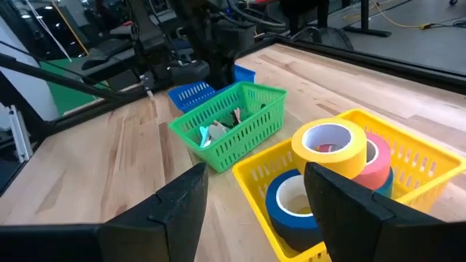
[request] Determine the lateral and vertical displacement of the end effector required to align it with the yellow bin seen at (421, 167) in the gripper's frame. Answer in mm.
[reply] right by 146 millimetres, then down by 43 millimetres
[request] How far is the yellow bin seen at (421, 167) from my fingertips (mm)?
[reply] 172 millimetres
